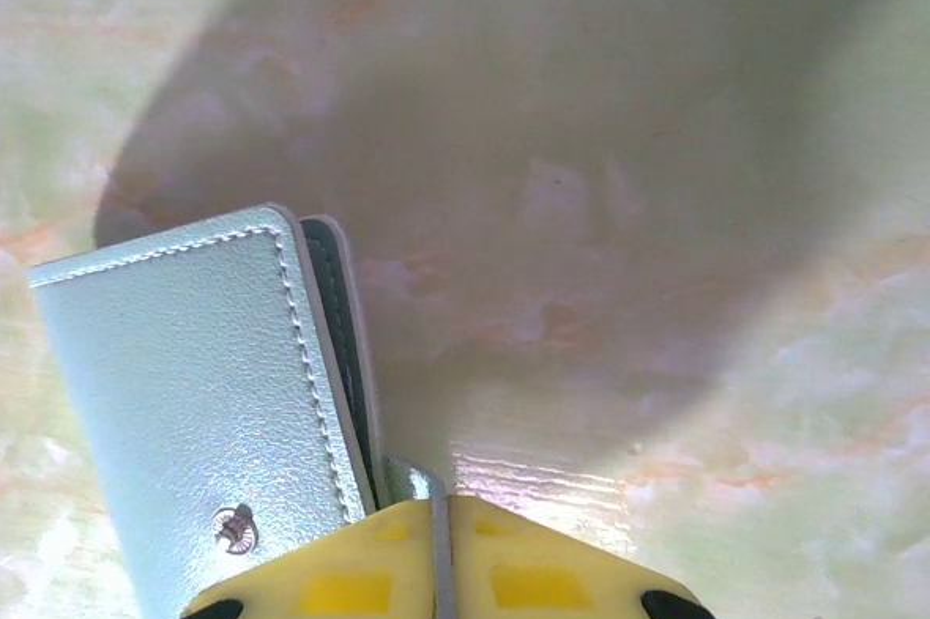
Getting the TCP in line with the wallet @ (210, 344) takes 0.037 m left and 0.022 m up.
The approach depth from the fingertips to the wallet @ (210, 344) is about 0.017 m.
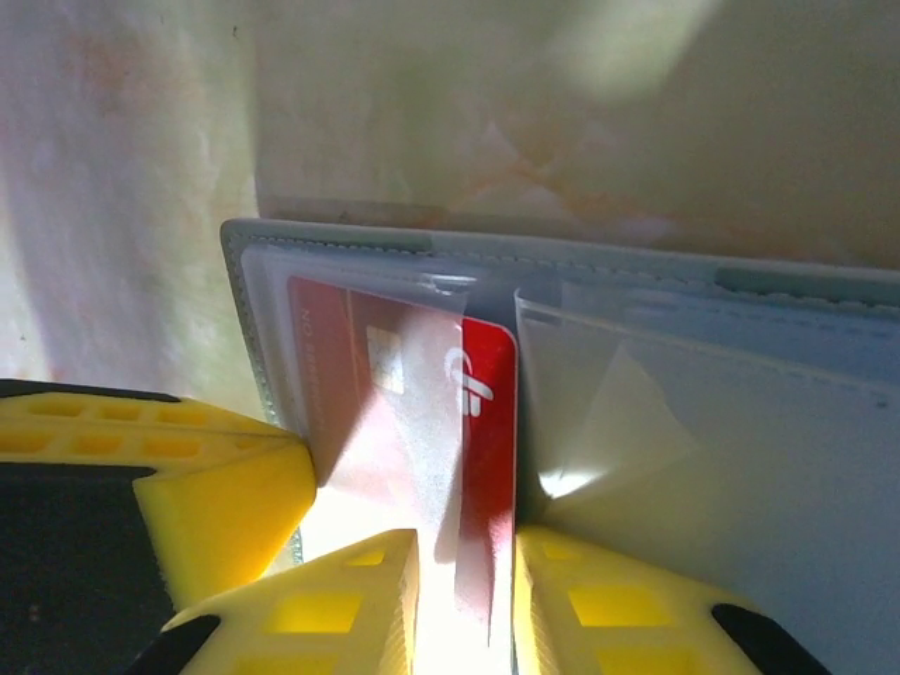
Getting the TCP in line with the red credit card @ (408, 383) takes 0.010 m left and 0.024 m up.
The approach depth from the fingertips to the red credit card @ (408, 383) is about 0.016 m.
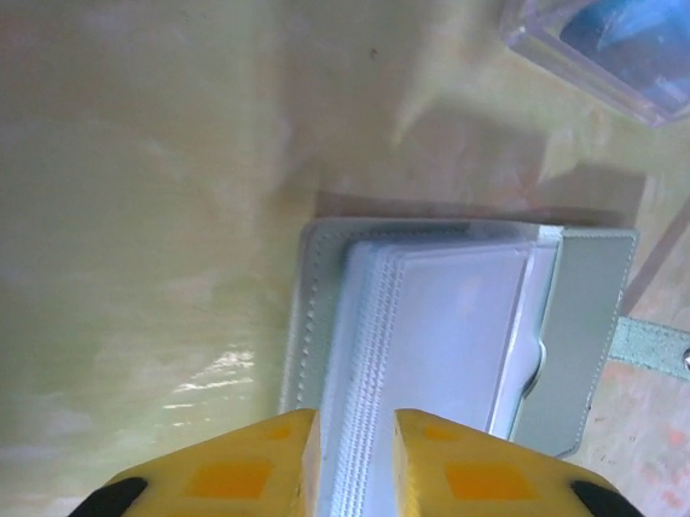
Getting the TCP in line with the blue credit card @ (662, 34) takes 0.090 m right and 0.061 m up.
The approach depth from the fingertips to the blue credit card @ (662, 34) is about 0.087 m.
